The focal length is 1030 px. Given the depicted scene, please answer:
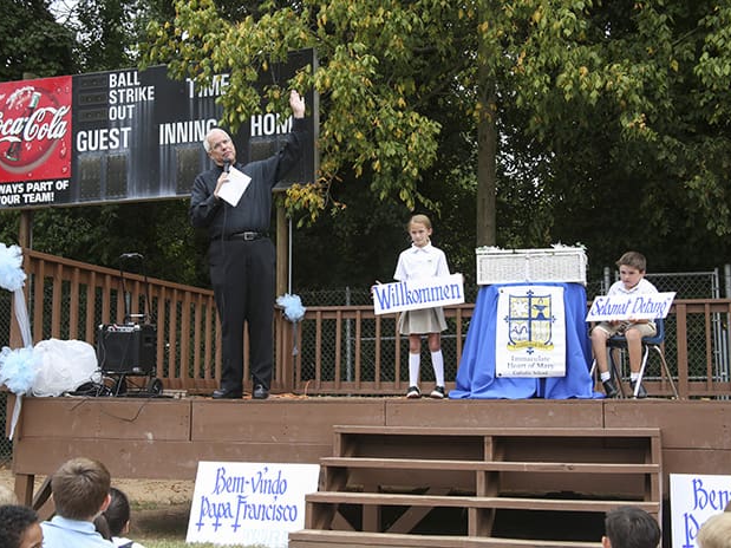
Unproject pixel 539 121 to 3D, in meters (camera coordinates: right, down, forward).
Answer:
(1.86, -1.64, 11.07)

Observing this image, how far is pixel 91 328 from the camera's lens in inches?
319

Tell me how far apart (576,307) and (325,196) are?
5.51 m

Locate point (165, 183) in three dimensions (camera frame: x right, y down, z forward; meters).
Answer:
(-1.88, -0.85, 9.69)

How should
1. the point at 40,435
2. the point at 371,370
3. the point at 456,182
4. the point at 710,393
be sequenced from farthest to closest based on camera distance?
the point at 456,182
the point at 371,370
the point at 710,393
the point at 40,435

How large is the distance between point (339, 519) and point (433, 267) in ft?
6.05

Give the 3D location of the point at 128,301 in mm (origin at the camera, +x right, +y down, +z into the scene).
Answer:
(-1954, 228, 8489)

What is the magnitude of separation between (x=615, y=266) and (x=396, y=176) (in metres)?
3.47

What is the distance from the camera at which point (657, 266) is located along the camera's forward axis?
1277 centimetres

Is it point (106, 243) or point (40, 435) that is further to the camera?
point (106, 243)

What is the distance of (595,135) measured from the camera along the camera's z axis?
12.8 metres

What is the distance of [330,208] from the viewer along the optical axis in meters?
13.4

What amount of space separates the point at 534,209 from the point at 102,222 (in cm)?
613

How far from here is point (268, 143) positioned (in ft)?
31.2

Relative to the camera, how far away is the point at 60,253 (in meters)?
14.6

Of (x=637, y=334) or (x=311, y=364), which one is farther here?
(x=311, y=364)

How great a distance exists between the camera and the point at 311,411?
263 inches

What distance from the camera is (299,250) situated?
14042 mm

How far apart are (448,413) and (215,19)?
215 inches

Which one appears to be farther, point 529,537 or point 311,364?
point 311,364

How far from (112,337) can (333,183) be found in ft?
20.6

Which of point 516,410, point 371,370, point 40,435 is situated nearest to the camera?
point 516,410

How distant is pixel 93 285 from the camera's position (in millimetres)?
8019
